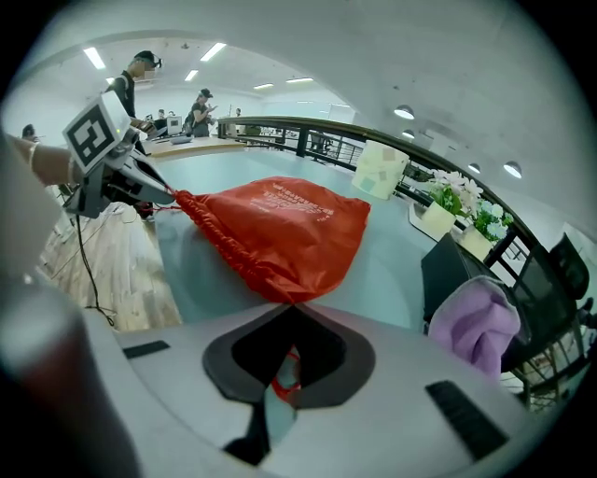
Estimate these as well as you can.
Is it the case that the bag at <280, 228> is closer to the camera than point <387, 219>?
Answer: yes
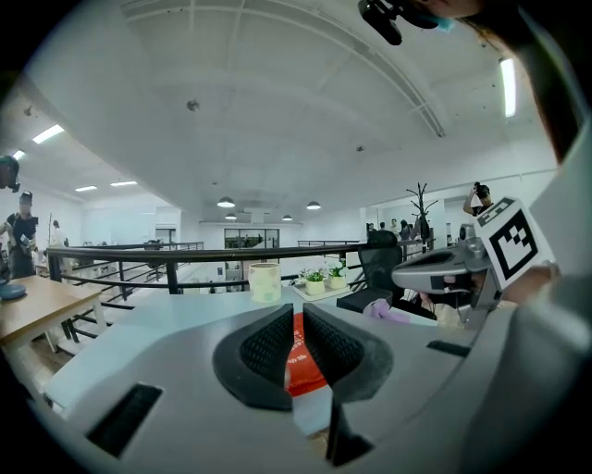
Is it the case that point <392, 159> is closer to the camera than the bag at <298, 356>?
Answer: no
